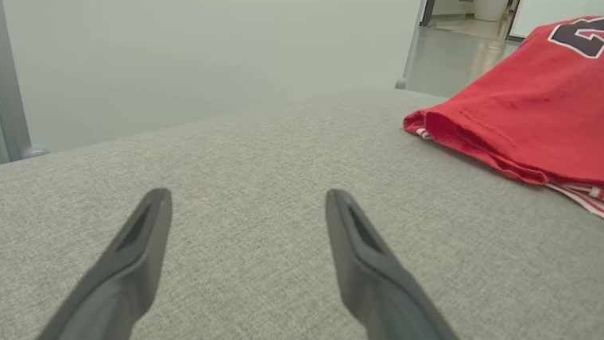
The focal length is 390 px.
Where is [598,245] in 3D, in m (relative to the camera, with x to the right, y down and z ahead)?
(0.169, 0.044, 0.248)

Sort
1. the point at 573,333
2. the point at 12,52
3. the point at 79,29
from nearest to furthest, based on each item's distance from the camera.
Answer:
1. the point at 573,333
2. the point at 12,52
3. the point at 79,29

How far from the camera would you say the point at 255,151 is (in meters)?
0.30

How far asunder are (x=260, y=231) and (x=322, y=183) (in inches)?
2.84

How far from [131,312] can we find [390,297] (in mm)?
51

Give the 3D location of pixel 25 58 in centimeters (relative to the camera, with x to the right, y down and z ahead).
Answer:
(-37.6, -15.5, 47.3)

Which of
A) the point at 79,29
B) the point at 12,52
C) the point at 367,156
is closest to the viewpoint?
the point at 367,156

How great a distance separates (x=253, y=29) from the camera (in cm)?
74.8

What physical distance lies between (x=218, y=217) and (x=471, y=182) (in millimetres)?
188

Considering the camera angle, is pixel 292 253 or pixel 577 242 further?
pixel 577 242

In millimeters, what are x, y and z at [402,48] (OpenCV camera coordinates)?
(278, -346, 1165)

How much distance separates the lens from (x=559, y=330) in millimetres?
176

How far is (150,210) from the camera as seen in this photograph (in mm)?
91

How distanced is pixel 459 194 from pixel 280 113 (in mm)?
200

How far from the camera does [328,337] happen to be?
14.7 centimetres

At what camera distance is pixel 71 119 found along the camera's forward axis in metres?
0.55

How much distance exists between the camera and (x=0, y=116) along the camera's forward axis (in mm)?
473

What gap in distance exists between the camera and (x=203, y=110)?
73.1cm

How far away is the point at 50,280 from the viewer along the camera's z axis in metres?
0.14

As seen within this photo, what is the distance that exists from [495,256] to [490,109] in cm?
17.5

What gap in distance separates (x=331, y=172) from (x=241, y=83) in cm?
55.2

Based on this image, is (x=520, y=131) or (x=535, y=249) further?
(x=520, y=131)

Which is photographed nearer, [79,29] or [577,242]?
[577,242]
